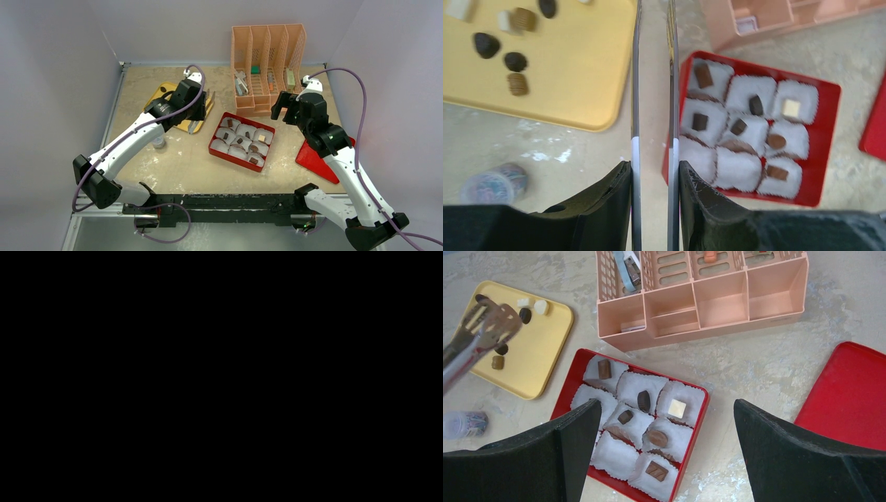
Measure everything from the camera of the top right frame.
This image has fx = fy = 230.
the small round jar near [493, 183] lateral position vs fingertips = Left by 22 cm.
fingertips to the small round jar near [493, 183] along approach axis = 6 cm.
